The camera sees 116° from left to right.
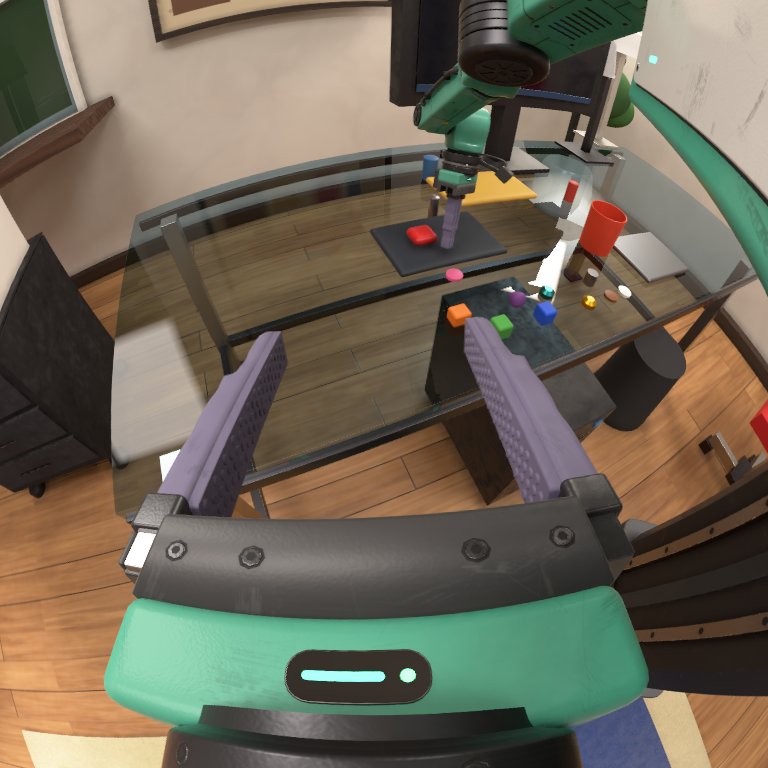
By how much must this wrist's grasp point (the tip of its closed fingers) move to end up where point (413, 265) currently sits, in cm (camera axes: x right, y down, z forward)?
(5.8, -19.6, 49.5)

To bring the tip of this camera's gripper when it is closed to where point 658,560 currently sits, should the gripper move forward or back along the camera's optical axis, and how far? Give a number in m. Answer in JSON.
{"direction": "forward", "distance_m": 0.081}

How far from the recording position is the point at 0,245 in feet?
2.186

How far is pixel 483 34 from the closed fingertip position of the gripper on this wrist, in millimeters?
302

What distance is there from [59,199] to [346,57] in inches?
70.88

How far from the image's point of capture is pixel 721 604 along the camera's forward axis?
150mm

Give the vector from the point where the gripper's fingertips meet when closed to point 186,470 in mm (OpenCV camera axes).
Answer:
(-47, 42, -79)

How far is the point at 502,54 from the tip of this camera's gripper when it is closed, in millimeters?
295

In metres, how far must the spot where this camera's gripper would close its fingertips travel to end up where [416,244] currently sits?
0.573

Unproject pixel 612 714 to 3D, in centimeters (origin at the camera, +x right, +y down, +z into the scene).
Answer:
(76.4, 110.5, 74.8)

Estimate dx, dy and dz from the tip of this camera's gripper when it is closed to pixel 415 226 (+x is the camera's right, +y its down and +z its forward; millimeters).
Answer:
(70, -306, 567)

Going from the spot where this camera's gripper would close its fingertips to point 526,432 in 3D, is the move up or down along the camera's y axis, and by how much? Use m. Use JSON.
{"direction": "down", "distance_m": 0.032}

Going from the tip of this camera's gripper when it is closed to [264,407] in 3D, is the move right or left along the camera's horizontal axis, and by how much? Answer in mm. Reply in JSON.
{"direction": "left", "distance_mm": 39}

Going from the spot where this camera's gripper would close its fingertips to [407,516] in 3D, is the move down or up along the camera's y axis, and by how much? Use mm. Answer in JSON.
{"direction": "down", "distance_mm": 42}

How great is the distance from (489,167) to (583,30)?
388 millimetres

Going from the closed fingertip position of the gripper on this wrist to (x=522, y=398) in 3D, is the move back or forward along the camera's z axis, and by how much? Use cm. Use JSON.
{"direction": "back", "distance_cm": 6.1}

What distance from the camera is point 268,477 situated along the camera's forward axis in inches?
19.41

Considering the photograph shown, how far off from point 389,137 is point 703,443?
2.453 m

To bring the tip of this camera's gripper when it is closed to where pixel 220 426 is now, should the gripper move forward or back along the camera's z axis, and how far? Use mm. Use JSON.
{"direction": "back", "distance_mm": 63}

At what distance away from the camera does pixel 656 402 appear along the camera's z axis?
1.205 m
